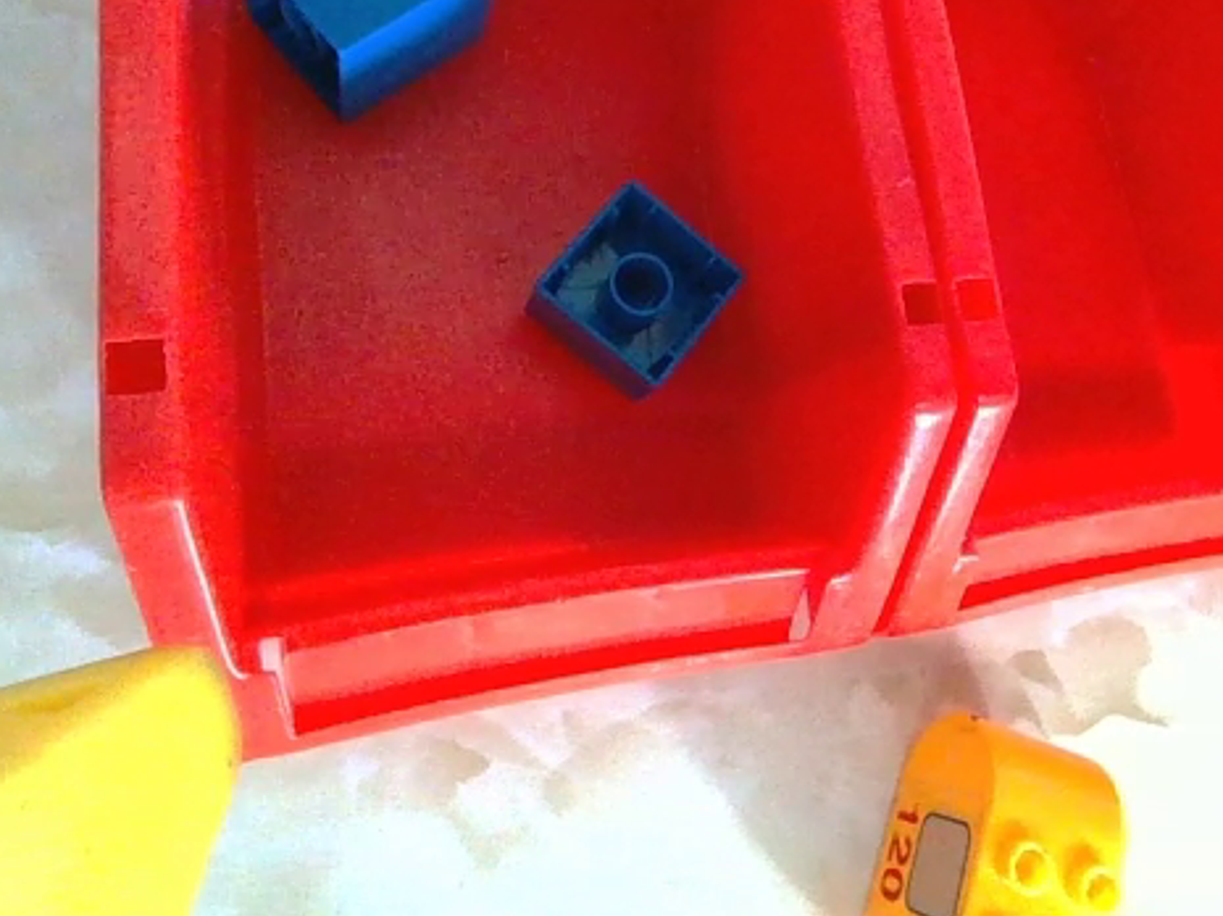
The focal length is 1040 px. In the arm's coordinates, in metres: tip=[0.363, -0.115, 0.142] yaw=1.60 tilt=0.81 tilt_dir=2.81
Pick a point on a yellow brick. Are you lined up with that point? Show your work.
Yellow brick: at (995, 862)
Where the gripper would land if lowered vertically: (553, 670)
Error right in the picture ≈ 0.083 m
Error up in the picture ≈ -0.034 m
Picture right, in the arm's axes = (cos(yaw), sin(yaw)) = (cos(1.60), sin(1.60)) = (-0.029, 1.000)
Picture up, in the arm's axes = (-sin(yaw), cos(yaw)) = (-1.000, -0.029)
Move = error right · picture right + error up · picture up = 0.083 · (-0.029, 1.000) + (-0.034) · (-1.000, -0.029) = (0.032, 0.084) m
Target = tip + move = (0.363, -0.115) + (0.032, 0.084) = (0.395, -0.031) m
Distance to move = √(0.032² + 0.084²) = 0.090 m
Lined up (within 0.02 m)? 0.090 ≥ 0.02, so no
